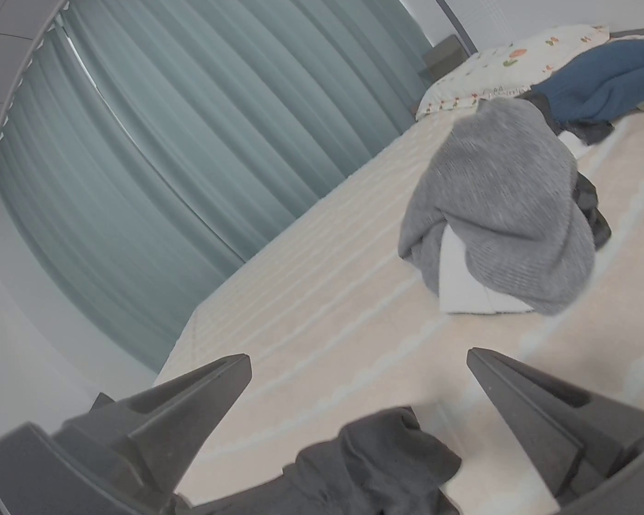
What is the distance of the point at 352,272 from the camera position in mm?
392

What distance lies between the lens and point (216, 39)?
0.923m

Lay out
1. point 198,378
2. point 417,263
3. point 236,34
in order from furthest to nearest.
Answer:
point 236,34 > point 417,263 > point 198,378

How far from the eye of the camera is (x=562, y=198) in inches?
4.13

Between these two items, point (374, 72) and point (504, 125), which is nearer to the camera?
point (504, 125)

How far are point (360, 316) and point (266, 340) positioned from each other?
0.215 m

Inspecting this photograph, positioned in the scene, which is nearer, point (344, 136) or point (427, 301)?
point (427, 301)

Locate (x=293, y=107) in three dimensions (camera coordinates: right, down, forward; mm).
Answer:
(-168, -779, 1112)

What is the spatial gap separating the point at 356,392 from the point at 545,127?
0.300m

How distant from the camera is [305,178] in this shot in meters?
1.275

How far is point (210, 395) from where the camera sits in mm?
71

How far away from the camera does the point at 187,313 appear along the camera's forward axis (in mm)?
1622

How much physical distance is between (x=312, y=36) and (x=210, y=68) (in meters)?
0.572

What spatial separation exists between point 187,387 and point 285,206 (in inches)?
51.98

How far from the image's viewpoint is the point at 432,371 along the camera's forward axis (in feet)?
0.583

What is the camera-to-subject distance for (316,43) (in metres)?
0.967

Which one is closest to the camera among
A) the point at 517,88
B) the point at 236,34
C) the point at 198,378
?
the point at 198,378

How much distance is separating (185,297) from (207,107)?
3.990 feet

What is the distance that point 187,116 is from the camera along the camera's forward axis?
1092mm

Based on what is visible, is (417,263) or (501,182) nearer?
(501,182)

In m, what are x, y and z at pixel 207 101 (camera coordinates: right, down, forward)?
(-0.641, -0.816, 1.068)

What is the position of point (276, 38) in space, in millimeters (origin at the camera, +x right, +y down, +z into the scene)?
(-277, -1131, 944)

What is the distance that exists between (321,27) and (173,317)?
6.915 feet
